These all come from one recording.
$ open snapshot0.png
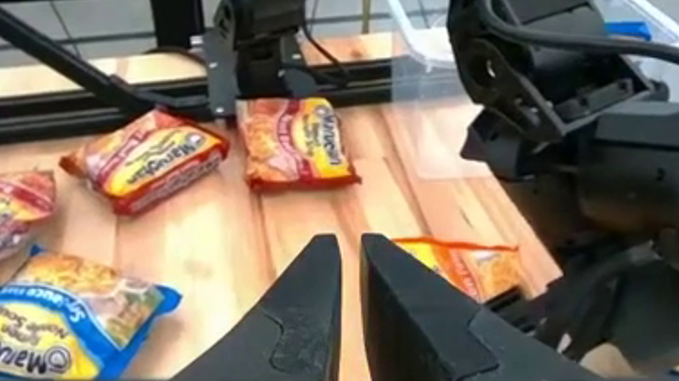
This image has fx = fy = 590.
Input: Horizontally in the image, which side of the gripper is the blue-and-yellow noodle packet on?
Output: left
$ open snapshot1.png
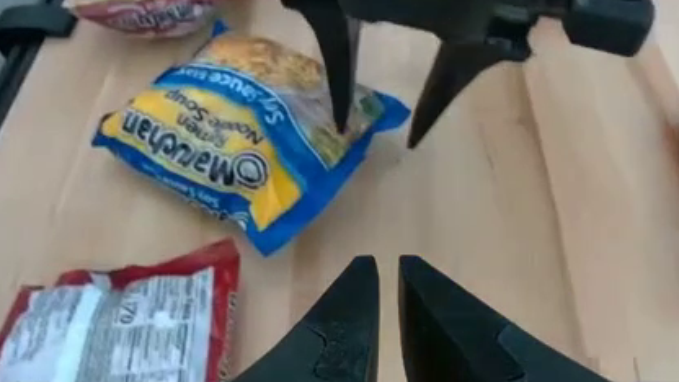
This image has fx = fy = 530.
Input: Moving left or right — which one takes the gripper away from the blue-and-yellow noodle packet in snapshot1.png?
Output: right
